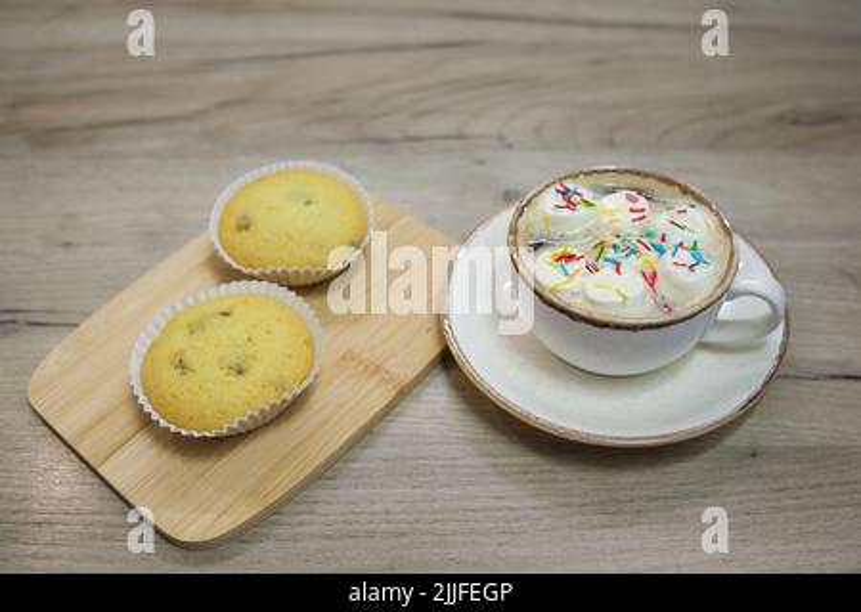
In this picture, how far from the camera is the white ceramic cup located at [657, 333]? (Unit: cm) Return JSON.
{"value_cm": 51.3}
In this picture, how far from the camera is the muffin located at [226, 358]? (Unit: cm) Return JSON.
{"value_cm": 54.2}
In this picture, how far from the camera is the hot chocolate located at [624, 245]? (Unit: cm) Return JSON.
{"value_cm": 53.5}
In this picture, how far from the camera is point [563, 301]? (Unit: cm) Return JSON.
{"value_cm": 52.1}
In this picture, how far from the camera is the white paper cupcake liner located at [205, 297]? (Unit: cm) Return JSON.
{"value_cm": 58.1}
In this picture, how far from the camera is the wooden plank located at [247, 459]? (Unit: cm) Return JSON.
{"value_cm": 53.3}
